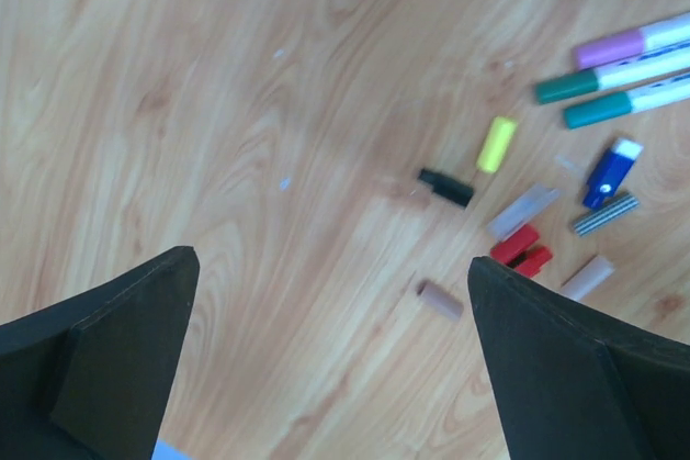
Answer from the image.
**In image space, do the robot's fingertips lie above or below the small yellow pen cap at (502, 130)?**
Below

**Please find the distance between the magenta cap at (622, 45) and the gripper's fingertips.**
About 19.7 centimeters

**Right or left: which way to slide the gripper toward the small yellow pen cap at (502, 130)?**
Right

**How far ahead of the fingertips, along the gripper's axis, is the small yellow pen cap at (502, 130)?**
About 12.1 centimeters

